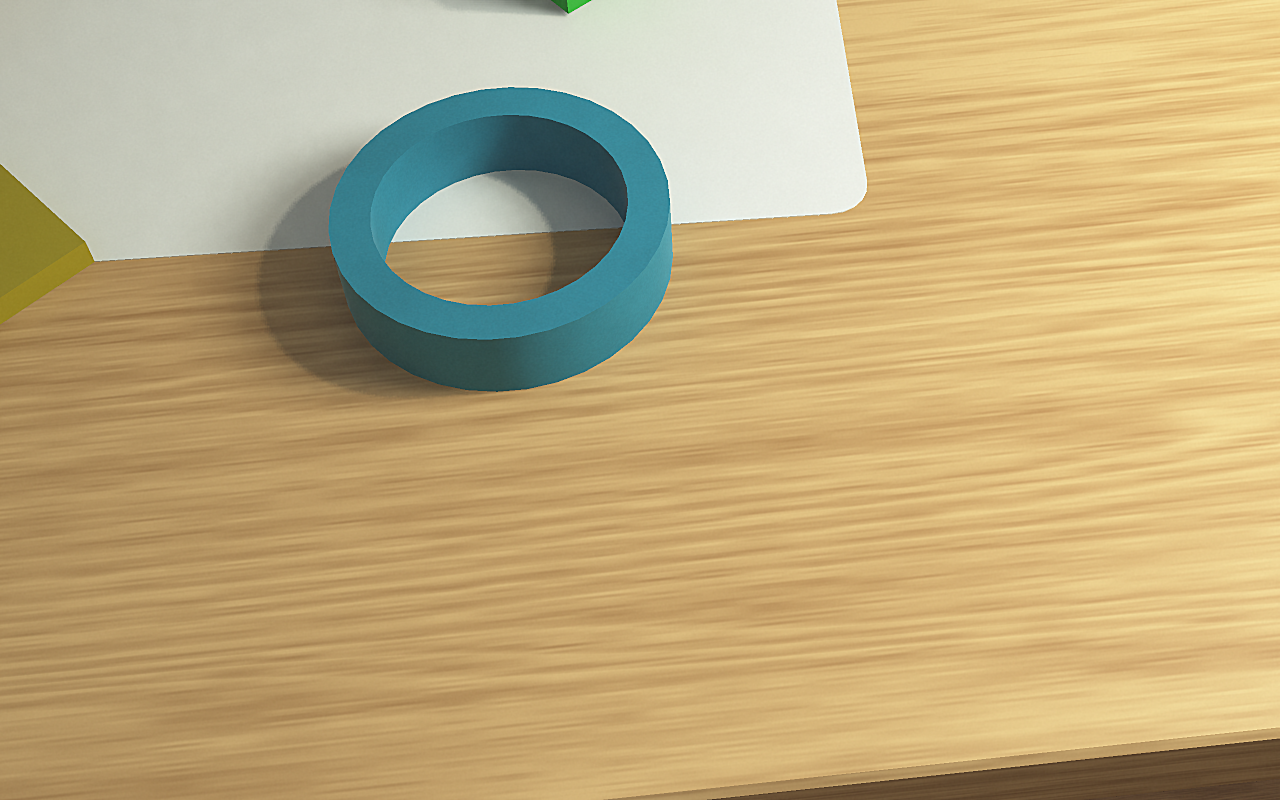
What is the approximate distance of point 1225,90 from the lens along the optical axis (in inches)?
21.23

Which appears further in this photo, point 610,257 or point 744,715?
point 610,257

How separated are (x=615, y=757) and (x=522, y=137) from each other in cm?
20.4

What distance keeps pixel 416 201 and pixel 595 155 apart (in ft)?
0.19

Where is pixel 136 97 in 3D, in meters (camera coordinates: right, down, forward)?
(-0.169, -0.102, 0.562)

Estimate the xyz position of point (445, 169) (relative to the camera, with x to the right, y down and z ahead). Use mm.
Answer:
(-61, -72, 524)

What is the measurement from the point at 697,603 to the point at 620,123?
0.514 feet

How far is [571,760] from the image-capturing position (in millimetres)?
412

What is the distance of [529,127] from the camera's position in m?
0.52

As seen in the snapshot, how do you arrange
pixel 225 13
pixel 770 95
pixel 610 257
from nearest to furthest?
1. pixel 610 257
2. pixel 770 95
3. pixel 225 13

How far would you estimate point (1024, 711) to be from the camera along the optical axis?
1.358 feet

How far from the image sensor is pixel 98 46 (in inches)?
22.78

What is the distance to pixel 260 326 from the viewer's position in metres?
0.50

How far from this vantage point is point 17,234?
0.51 m

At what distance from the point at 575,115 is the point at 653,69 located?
2.23 inches

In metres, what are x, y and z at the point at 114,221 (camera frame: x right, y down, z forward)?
(-0.166, -0.056, 0.528)

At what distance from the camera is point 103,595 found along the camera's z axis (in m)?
0.45

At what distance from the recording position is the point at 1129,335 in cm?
48.2

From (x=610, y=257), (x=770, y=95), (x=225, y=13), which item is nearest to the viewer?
(x=610, y=257)

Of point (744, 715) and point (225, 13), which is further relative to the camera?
point (225, 13)

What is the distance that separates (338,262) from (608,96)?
12.0 centimetres
